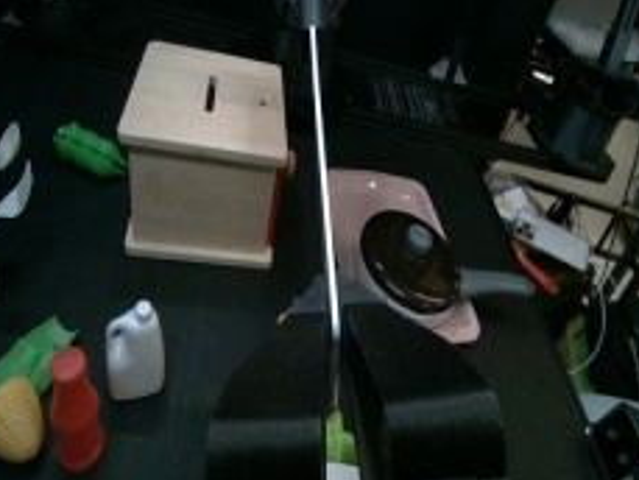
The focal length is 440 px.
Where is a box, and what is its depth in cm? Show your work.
Position in the image: (202, 135)
Opposite edges: (127, 147), (286, 162)
Size in pixels = sqrt((286 - 127)^2 + (162 - 147)^2) = 160 px
Physical size ≈ 13.3 cm
Depth = focal length * physical size / size in pixels = 440 * 13.3 / 160 = 36.6 cm
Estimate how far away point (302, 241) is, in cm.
47.6
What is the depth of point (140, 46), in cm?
64.4
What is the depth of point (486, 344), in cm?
44.5
